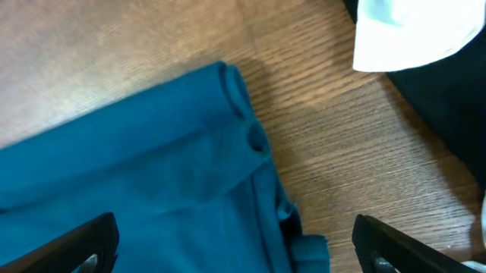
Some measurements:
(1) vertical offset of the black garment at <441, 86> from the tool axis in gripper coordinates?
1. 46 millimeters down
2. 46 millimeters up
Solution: 2
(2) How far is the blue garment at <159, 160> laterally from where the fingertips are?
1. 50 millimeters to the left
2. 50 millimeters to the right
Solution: 1
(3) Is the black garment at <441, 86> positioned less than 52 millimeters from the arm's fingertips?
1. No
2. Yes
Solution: 1
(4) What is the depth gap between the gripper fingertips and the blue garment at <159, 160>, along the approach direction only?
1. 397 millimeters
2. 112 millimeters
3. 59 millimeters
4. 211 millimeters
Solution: 3
